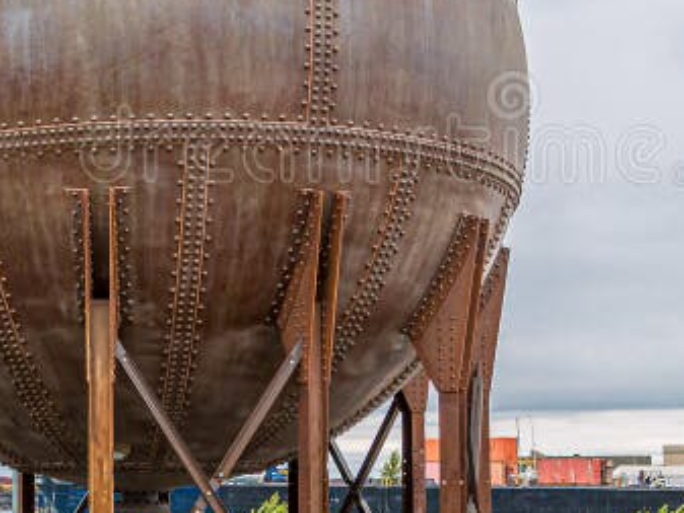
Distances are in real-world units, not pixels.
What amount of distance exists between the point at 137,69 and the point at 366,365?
3.35m

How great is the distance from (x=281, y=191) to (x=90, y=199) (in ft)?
4.57

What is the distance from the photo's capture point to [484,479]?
512 inches

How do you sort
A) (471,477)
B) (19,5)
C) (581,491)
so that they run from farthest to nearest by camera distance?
(581,491)
(471,477)
(19,5)

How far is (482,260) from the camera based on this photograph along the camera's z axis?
474 inches

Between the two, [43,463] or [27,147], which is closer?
[27,147]

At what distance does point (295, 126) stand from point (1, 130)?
2.16 meters

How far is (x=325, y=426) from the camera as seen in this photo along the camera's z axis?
1109 centimetres

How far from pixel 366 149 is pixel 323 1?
45.9 inches

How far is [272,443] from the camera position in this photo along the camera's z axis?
42.6 ft

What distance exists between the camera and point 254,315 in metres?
11.3

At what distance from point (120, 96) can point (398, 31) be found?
7.20ft

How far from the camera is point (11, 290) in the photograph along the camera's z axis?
1117cm

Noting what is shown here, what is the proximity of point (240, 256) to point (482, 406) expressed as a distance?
128 inches

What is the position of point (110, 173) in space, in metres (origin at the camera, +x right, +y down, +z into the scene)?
(-1.68, -0.61, 10.65)

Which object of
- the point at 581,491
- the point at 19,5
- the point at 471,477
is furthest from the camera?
the point at 581,491

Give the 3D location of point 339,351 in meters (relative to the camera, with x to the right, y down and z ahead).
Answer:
(-0.01, 0.77, 11.93)

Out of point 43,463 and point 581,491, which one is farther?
point 581,491

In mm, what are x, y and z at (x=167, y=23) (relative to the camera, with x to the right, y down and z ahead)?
(-1276, -1703, 10582)

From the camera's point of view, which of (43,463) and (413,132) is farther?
(43,463)

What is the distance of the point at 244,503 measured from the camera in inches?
2072

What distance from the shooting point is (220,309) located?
36.7ft

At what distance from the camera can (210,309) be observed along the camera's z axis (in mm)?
11153
